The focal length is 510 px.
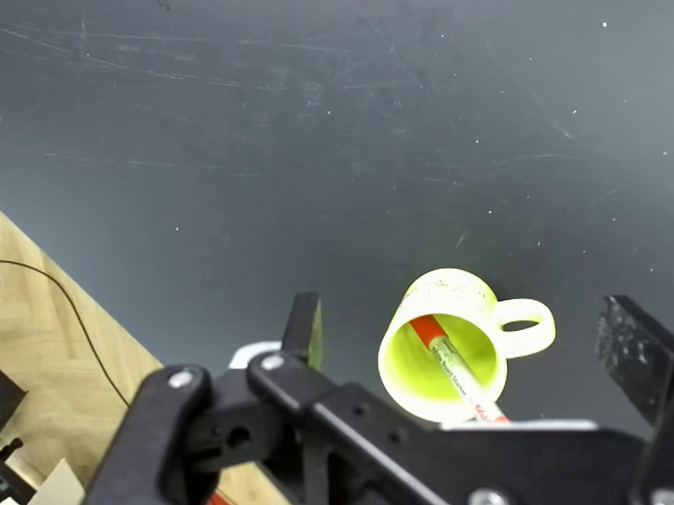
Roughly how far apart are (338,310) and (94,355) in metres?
1.285

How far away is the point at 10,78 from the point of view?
1.616 ft

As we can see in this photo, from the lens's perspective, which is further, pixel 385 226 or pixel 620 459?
pixel 385 226

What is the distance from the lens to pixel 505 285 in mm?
415

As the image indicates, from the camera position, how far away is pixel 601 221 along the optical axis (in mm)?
381

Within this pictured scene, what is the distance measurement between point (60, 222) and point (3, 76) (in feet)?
0.461

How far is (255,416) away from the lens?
4.45 inches

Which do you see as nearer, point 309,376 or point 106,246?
point 309,376

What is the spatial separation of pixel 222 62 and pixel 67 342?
1.354m

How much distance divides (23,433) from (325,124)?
5.771 feet

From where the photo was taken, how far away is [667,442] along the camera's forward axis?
0.264 feet

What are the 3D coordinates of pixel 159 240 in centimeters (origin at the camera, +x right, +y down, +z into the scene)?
(-16.7, -1.1, 49.5)

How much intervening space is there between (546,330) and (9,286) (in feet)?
5.228

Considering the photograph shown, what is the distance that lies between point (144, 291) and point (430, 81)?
333 millimetres

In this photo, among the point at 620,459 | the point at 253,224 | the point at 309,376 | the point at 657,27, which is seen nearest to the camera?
the point at 620,459

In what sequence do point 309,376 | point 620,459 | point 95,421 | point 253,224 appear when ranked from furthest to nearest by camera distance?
point 95,421
point 253,224
point 309,376
point 620,459

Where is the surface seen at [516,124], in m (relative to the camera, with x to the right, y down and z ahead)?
(0.134, -0.096, 0.379)

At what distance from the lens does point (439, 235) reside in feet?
1.372

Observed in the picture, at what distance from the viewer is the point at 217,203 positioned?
0.467m

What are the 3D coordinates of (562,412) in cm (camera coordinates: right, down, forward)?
(19.4, 13.8, 43.3)

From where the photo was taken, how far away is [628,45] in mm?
346

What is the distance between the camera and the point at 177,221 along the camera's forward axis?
48.4 cm

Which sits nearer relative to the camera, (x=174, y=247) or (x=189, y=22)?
(x=189, y=22)
